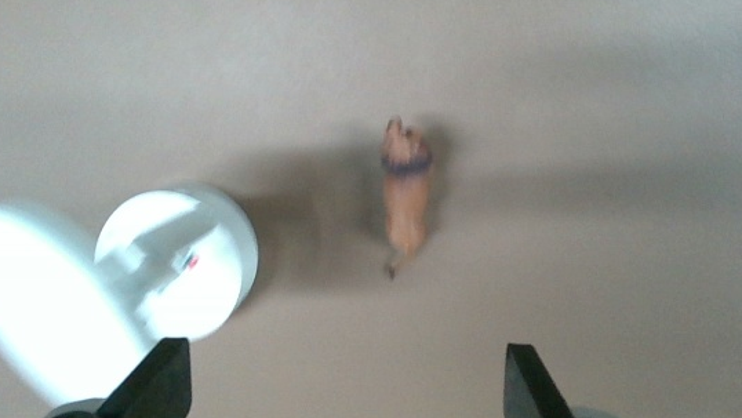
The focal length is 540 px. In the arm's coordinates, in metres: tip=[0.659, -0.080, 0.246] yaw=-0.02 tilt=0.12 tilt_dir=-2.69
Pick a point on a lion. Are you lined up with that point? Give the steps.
Lion: at (406, 197)
Where the gripper would land: (397, 223)
Offset right in the picture ≈ 0.006 m
Offset up in the picture ≈ 0.018 m
Picture right, in the arm's axes = (cos(yaw), sin(yaw)) = (cos(-0.02), sin(-0.02)) = (1.000, -0.020)
Picture up, in the arm's axes = (-sin(yaw), cos(yaw)) = (0.020, 1.000)
Move = offset right × picture right + offset up × picture up = 0.006 × (1.000, -0.020) + 0.018 × (0.020, 1.000) = (0.006, 0.018) m
Goal = tip + move = (0.659, -0.080) + (0.006, 0.018) = (0.665, -0.062) m
Distance to move = √(0.006² + 0.018²) = 0.019 m
Lined up (within 0.02 m)? 0.019 < 0.02, so yes
